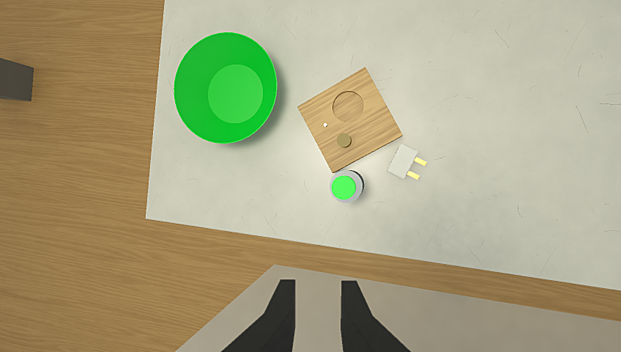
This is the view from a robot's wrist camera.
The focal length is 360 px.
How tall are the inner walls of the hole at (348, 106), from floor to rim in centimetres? 0.7 centimetres
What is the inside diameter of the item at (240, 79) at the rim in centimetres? 16.2 centimetres
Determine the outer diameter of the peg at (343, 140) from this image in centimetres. 2.0 centimetres
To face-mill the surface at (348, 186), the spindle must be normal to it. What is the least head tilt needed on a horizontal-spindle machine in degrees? 90 deg
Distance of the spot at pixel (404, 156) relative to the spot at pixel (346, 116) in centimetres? 10.3 centimetres
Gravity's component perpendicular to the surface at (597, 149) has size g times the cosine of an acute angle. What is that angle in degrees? 0 deg
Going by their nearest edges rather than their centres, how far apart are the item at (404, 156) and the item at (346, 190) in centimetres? 3.6 centimetres
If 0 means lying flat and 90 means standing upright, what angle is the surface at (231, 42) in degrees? 51 deg
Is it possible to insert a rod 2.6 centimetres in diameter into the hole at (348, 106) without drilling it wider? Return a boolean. true
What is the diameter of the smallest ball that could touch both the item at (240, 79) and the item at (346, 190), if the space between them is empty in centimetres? 12.9 centimetres
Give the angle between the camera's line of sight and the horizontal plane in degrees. 79 deg
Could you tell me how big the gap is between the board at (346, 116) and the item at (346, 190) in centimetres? 0.5 centimetres
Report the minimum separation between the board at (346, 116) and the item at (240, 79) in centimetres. 3.8 centimetres
